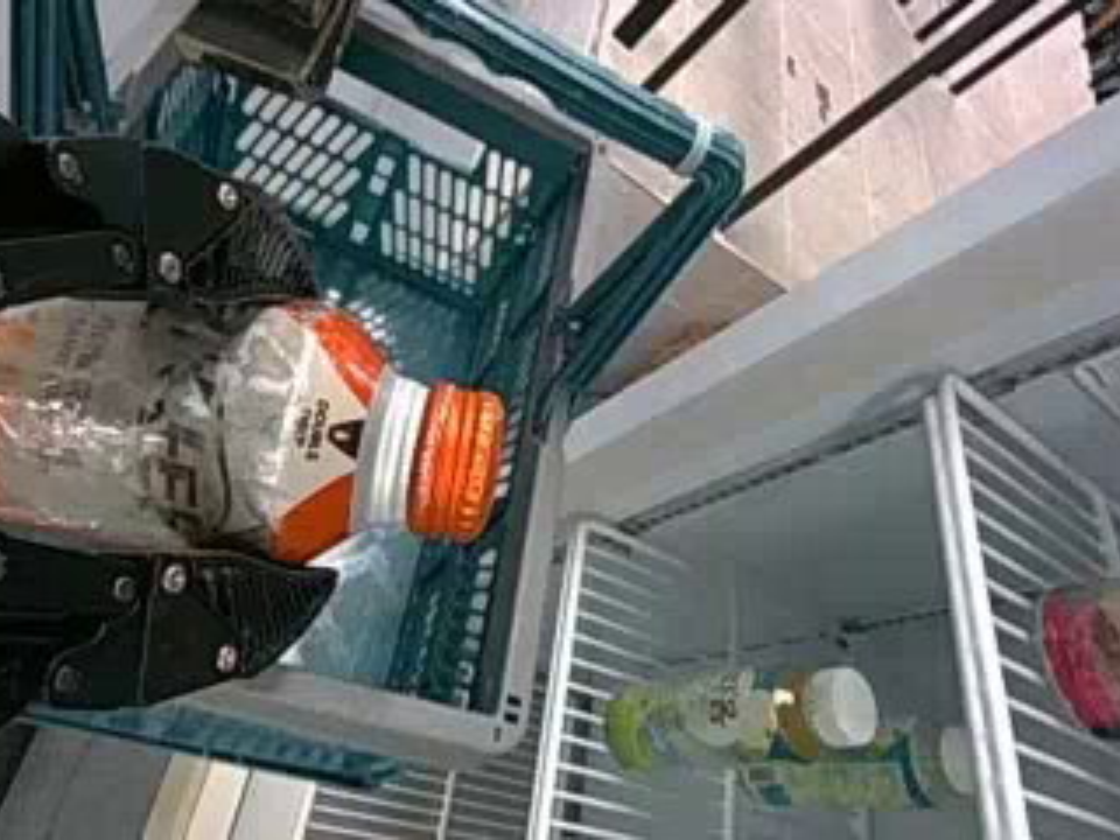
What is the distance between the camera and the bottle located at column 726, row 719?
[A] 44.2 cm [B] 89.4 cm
[A] 44.2 cm

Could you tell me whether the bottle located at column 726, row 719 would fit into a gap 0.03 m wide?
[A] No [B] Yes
[A] No

